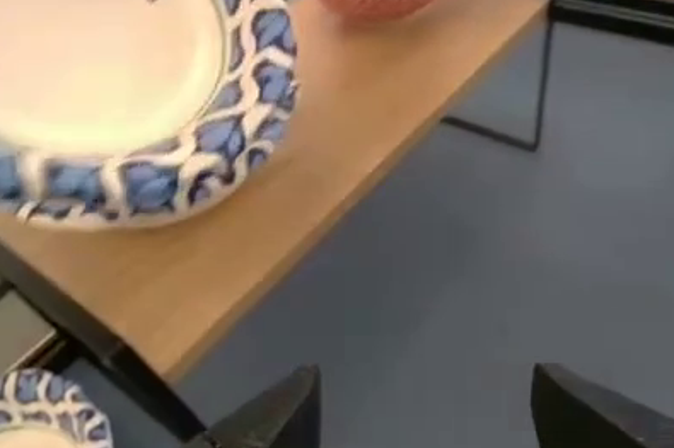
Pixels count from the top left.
The top bowl @ 82,101 sits 0.25 meters from the gripper's fingertips.
